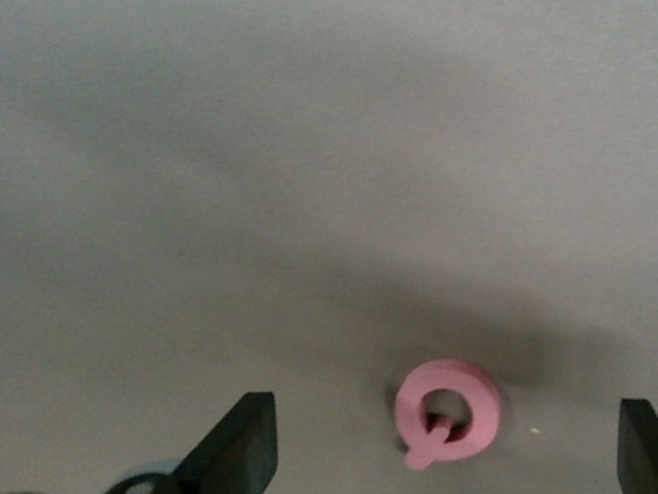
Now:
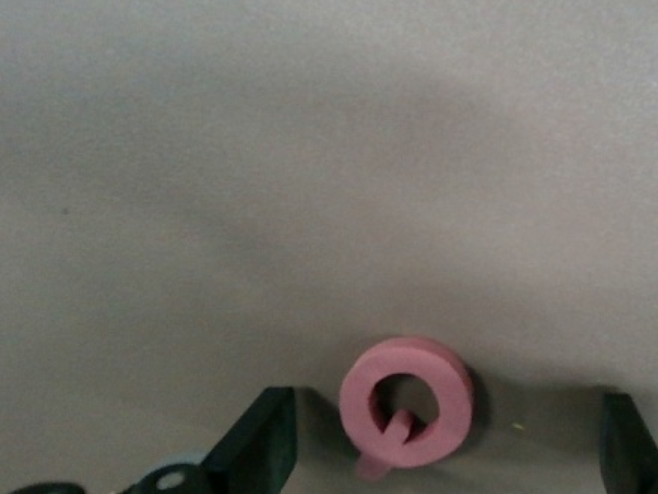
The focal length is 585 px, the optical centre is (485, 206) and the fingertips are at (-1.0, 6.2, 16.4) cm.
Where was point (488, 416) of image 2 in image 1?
[513, 420]
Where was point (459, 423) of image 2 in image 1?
[489, 426]
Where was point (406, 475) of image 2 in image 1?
[446, 465]
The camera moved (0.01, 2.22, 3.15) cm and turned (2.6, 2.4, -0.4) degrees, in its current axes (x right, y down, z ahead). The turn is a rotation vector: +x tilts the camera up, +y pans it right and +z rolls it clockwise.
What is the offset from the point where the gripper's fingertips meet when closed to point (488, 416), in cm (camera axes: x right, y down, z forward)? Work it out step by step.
Same point in image 1: (513, 420)
Lens distortion: small
With the camera's turn undone = (513, 420) rotated by (-2.6, -2.4, 0.4) degrees = (487, 450)
Parallax in y = 450 - 416 = 34 px
Pixels from centre = 450 - 206 = 244 px
Depth = (focal length * move down - pixels from centre * move ahead) / parallax = (585 * 2.22 - 244 * 3.15) / 34 = (1298.7 - 768.6) / 34 = 530.1 / 34 = 15.6 cm
Right of the camera = (x - centre x) * depth / focal length = (488 - 485) * 15.6 / 585 = 0.1 cm
Down from the camera = (y - centre y) * depth / focal length = (416 - 206) * 15.6 / 585 = 5.6 cm
Offset = (right, down, depth) - fingertips = (0.1, 5.6, 15.6) - (-1.0, 6.2, 16.4) = (1.1, -0.6, -0.8) cm
If I closed now, would that point be between the fingertips? yes
